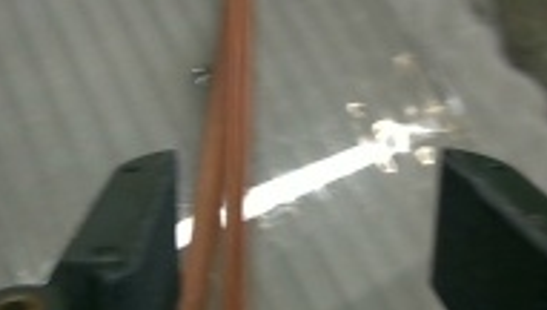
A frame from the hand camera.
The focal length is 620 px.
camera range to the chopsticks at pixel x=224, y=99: 8 in
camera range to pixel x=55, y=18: 8 in
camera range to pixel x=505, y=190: 3 in
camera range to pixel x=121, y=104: 7 in
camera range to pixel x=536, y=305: 3 in
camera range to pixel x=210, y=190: 7 in
